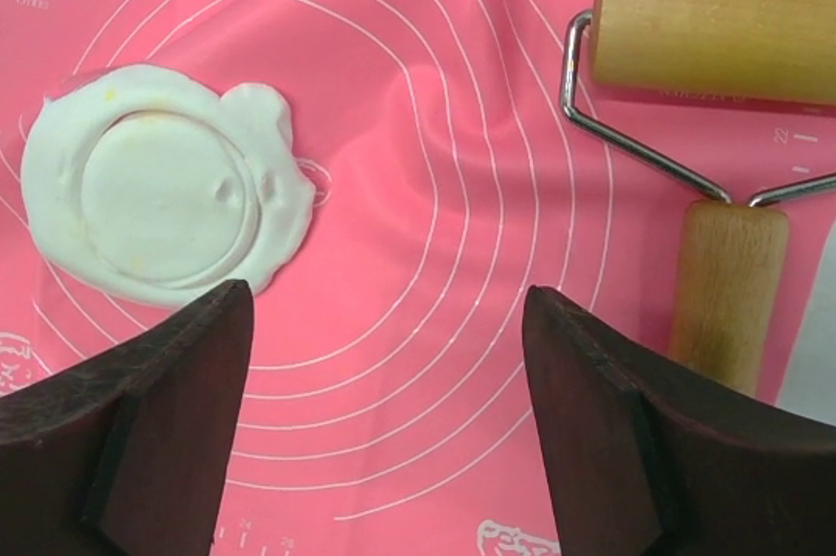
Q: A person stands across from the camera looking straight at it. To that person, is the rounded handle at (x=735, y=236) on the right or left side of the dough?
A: left
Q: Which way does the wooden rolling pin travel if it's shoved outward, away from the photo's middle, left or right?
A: right
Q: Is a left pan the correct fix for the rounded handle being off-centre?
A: no
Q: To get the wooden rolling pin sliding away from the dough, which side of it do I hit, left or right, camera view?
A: left
